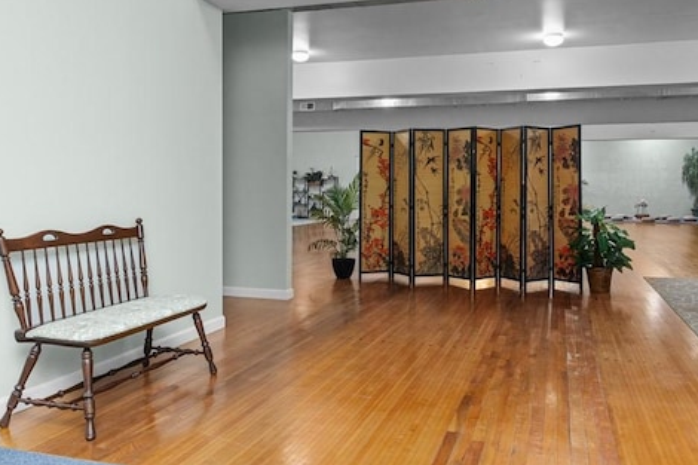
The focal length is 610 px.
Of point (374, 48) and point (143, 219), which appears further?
point (374, 48)

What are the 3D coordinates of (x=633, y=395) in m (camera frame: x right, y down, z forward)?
(1.52, 0.87, 3.24)

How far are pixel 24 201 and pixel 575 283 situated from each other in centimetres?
543

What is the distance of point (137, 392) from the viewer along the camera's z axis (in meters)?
3.41

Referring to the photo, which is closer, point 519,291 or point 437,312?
point 437,312

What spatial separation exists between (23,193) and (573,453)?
2.84 m

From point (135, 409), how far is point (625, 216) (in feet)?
58.7

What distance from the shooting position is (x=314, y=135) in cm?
1899

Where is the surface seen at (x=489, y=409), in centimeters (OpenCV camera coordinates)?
(70, 88, 307)

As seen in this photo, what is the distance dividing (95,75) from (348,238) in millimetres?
4651

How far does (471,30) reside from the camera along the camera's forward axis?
23.8 feet

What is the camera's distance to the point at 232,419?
2.98m

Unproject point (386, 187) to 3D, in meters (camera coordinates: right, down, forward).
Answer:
(0.46, -0.53, 7.26)

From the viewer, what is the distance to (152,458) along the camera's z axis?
2.56m

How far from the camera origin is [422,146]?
7.05m

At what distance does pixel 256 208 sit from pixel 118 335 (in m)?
3.33

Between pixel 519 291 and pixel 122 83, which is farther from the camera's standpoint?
pixel 519 291

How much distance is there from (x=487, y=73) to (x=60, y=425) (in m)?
7.08

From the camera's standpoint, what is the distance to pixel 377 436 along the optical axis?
109 inches

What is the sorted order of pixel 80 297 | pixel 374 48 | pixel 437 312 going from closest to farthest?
pixel 80 297 → pixel 437 312 → pixel 374 48

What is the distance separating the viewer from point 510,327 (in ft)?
16.0

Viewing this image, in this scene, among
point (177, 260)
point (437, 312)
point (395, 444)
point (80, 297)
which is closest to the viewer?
point (395, 444)

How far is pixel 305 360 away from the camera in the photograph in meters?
4.00
